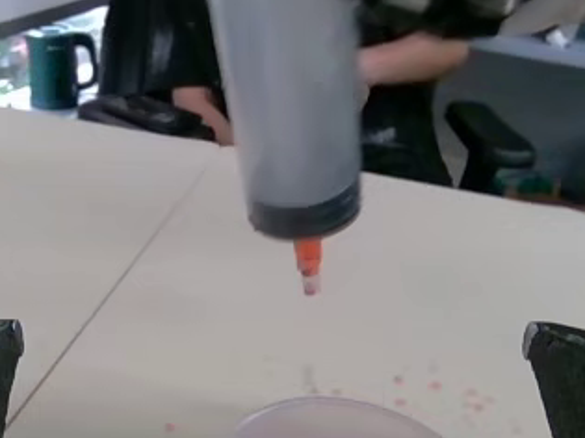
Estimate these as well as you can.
Seen from the camera, of point (88, 277) and the syringe at (281, 67) the further one is point (88, 277).
Comparing point (145, 73) and point (290, 388), the smaller distance from the camera belongs to point (290, 388).
The camera sees point (270, 104) at a depth of 8.7 in.
Going straight from point (145, 73) to the syringe at (281, 67) covers 40.3 in.
Measured from the camera, point (260, 431) is 10.3 in away.
